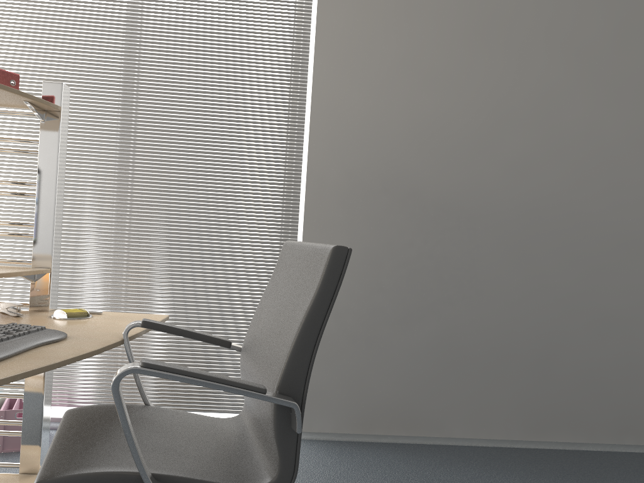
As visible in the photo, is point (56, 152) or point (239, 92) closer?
point (56, 152)

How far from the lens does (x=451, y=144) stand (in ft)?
9.82

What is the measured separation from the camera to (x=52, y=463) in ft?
3.94

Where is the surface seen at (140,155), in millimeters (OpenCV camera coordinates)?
(-961, -458, 2953)

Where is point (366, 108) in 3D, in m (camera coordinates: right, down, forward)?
(0.24, -0.71, 2.96)

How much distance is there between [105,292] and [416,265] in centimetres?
166

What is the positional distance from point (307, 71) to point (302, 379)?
2127mm

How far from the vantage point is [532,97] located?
119 inches

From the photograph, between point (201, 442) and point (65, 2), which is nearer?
point (201, 442)

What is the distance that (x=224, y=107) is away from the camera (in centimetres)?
298

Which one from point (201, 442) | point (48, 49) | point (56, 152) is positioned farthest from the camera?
point (48, 49)

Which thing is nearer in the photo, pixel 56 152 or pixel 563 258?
pixel 56 152

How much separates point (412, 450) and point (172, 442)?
1796 mm

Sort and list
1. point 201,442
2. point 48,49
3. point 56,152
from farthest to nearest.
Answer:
point 48,49
point 56,152
point 201,442

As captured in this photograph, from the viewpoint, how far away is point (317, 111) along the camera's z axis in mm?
2943

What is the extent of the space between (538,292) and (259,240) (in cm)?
154

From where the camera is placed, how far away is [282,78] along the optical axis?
300cm

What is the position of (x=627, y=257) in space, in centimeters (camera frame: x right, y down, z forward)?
(168, 9, 307)

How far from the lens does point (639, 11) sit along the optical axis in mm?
3057

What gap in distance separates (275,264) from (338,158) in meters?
0.66

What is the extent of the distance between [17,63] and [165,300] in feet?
4.78

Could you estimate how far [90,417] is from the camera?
4.86ft

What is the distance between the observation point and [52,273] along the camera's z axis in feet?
6.69
